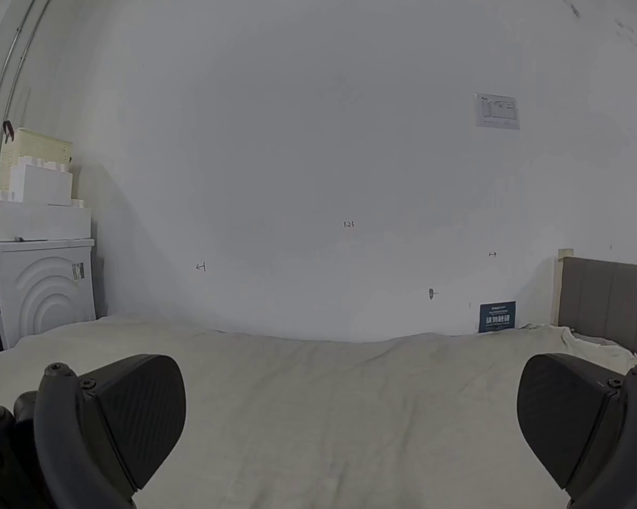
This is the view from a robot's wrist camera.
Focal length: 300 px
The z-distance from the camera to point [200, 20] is 117.9 centimetres.
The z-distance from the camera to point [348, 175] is 116.4 centimetres.
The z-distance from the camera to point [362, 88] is 112.2 centimetres.
